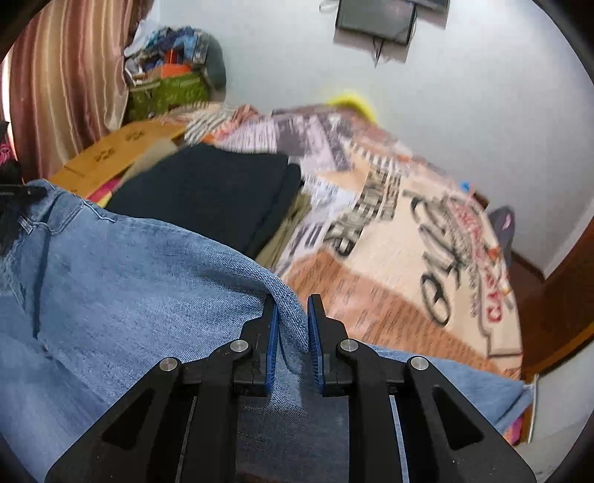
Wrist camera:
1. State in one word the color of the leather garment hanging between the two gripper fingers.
Denim
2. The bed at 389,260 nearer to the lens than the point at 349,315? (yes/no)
No
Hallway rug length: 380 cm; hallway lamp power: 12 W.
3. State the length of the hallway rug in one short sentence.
The hallway rug is 380 cm long.
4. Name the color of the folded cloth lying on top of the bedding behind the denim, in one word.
Black
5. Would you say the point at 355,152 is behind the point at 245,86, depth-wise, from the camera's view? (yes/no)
No
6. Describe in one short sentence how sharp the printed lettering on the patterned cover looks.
The lettering looks slightly soft, but the larger letters are still easy to make out.
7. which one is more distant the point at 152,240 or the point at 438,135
point at 438,135
